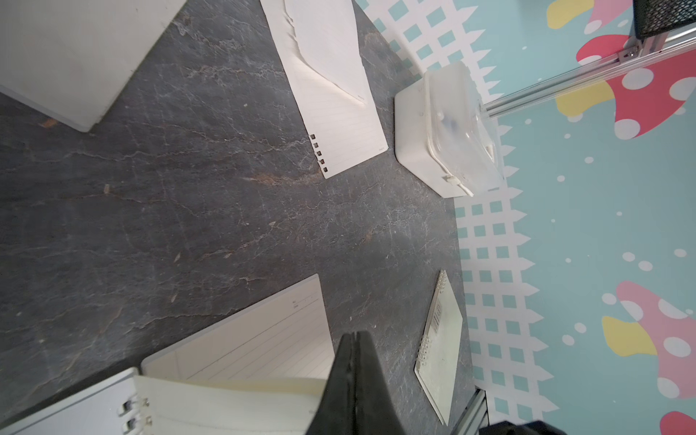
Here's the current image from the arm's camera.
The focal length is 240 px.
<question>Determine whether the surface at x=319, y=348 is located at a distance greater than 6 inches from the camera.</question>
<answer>Yes.</answer>
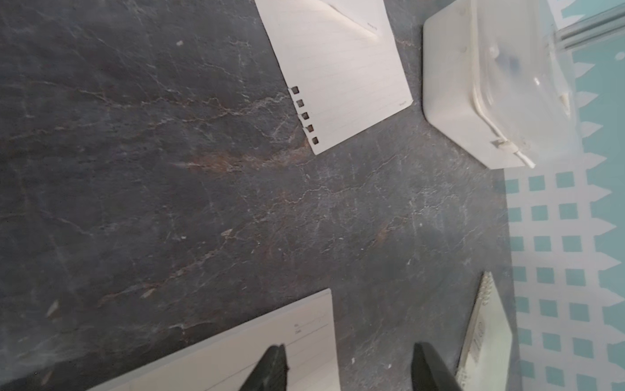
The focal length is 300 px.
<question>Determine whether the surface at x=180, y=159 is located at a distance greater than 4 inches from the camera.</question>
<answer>Yes.</answer>
